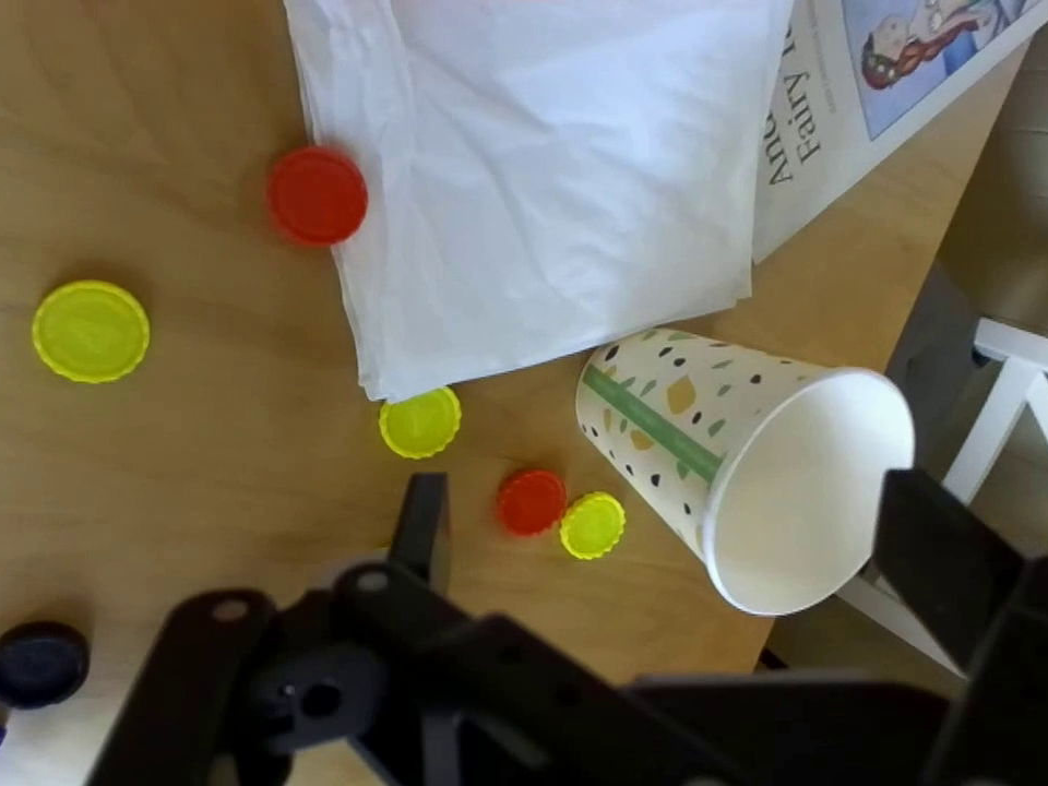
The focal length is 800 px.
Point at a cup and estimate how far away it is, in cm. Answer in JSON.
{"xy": [767, 476], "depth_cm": 28.3}
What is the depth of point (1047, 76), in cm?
112.0
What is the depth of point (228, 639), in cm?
10.1
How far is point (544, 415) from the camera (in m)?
0.335
